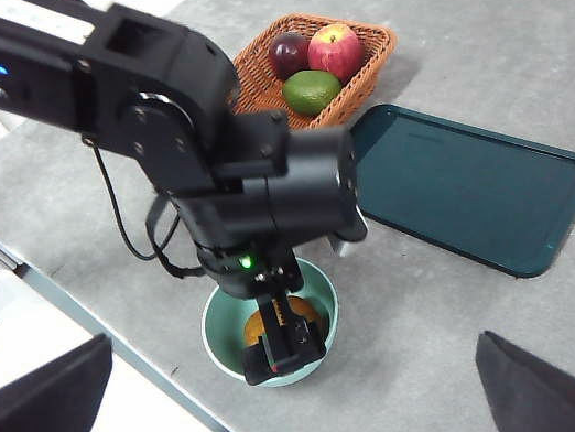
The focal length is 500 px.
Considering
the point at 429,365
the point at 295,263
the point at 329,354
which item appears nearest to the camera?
the point at 295,263

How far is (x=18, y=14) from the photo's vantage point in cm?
22.1

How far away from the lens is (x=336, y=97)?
60.6 cm

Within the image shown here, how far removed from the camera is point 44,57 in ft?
0.706

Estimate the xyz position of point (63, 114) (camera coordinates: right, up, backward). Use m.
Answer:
(-0.105, 0.048, -0.236)

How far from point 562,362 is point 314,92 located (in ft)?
1.268

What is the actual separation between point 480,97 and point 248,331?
40.2 cm

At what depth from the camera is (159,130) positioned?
234 millimetres

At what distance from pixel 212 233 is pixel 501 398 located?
20.9 centimetres

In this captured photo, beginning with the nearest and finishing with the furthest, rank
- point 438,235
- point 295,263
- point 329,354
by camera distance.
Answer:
point 295,263
point 329,354
point 438,235

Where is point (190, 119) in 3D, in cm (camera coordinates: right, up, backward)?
(-4.5, 4.5, -23.3)

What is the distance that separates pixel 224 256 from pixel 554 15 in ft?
2.003

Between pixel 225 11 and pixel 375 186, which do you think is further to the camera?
pixel 225 11

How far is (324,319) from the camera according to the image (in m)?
0.441

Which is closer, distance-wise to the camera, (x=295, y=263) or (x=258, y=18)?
(x=295, y=263)

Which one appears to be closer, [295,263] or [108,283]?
[295,263]

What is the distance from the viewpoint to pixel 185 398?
456 millimetres

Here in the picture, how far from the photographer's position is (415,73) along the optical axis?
665 mm

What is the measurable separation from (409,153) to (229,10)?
1.647 ft

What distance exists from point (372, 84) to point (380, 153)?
0.382 ft

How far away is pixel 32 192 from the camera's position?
2.291 ft

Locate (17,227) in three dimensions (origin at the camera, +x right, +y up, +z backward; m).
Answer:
(-0.354, -0.015, -0.659)

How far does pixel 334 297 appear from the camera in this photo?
1.356ft
